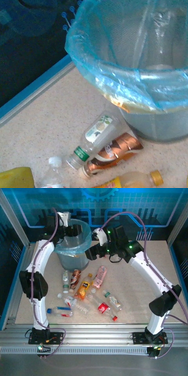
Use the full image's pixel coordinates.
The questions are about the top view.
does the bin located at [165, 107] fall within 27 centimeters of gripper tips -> Yes.
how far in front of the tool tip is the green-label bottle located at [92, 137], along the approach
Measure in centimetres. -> 28.6 centimeters or so.
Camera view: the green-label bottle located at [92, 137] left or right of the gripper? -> The green-label bottle located at [92, 137]? left.
